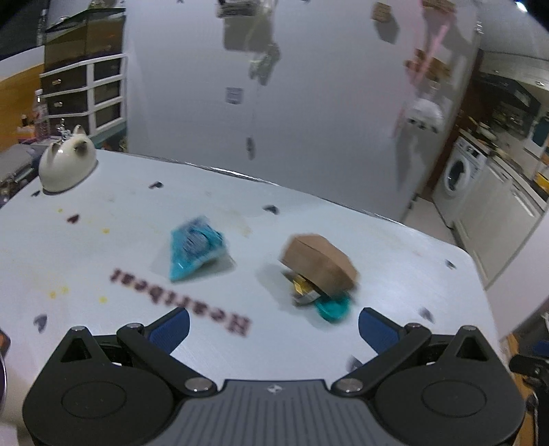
(1) Looking at this photo, what's the depth of point (287, 362), in mm? Reply in plain English.
Solution: The camera sees point (287, 362) at a depth of 294 mm.
(2) How far is point (469, 271) from me, looking through this camera, in mm? Reply in plain English.
Solution: The distance between the lens and point (469, 271) is 484 mm.
(3) does the camera sit more than 380 mm from point (188, 141)
Reply YES or NO.
Solution: YES.
(4) Find the distance between point (227, 167) and the camera. Answer in mm. Reply in plain English.
Solution: Point (227, 167) is at a depth of 896 mm.
(5) in the picture how much farther away point (148, 47) is than point (235, 357)
Answer in mm. Reply in plain English.
Solution: Relative to point (235, 357), point (148, 47) is further back by 322 mm.
(6) What distance is there between point (287, 362) and point (235, 357), in mm? Reply in plain English.
Solution: Point (235, 357) lies at a distance from point (287, 362) of about 64 mm.
(7) depth of point (436, 116)
Answer in mm. Reply in plain English.
Solution: Relative to the camera, point (436, 116) sits at a depth of 541 mm.
(8) Calculate the distance from point (227, 167) to point (148, 47). Answer in mm. Reply in plain English.
Solution: The straight-line distance between point (227, 167) and point (148, 47) is 577 mm.
